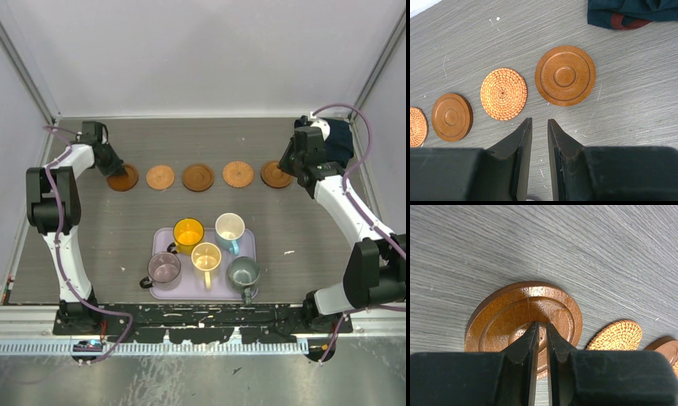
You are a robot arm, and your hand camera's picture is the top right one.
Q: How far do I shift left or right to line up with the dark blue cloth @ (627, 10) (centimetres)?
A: 12.4 centimetres right, more or less.
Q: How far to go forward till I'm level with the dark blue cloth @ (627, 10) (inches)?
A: 6.5 inches ahead.
